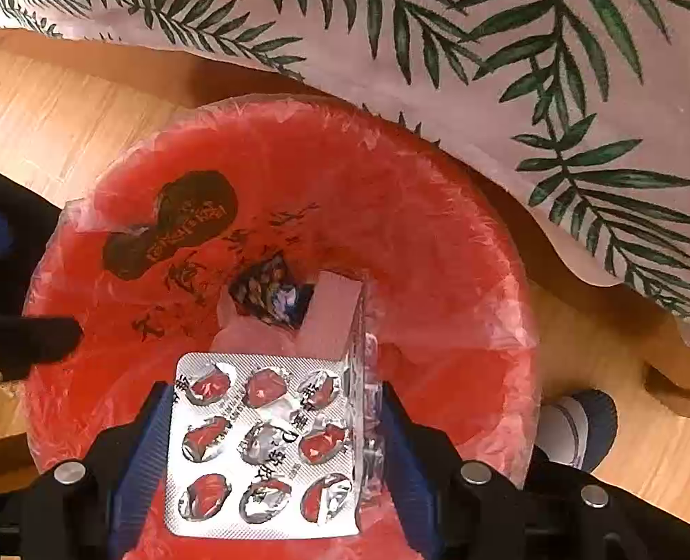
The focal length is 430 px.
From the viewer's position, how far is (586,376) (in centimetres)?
47.1

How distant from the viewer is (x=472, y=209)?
209mm

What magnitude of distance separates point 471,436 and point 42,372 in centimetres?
26.4

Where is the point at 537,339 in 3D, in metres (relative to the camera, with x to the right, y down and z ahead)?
(0.099, 0.029, 0.200)

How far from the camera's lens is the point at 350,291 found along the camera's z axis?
0.419 m

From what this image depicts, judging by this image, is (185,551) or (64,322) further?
(185,551)

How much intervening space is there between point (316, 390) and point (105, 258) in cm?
21.0

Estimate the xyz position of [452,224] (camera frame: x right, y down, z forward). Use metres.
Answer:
(0.058, -0.029, 0.222)

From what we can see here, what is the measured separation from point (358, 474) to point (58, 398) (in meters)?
0.232

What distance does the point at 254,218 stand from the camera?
32.4 centimetres

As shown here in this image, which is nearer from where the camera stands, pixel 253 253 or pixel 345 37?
pixel 345 37

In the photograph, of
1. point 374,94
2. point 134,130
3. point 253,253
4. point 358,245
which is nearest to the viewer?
point 374,94

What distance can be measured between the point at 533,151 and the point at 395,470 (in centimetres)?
11.7

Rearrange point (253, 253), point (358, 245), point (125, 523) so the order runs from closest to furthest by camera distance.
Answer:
point (125, 523)
point (358, 245)
point (253, 253)

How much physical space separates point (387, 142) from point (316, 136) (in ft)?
0.139

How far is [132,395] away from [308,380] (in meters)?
0.238

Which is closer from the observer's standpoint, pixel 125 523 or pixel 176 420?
pixel 125 523

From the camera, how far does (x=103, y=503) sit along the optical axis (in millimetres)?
63

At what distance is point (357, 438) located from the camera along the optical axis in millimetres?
108

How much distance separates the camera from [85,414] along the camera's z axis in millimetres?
242

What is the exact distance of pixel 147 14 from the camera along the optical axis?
180 mm

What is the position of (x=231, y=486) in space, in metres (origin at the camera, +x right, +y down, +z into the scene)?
(-0.028, 0.055, 0.100)

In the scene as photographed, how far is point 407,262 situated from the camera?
0.965ft
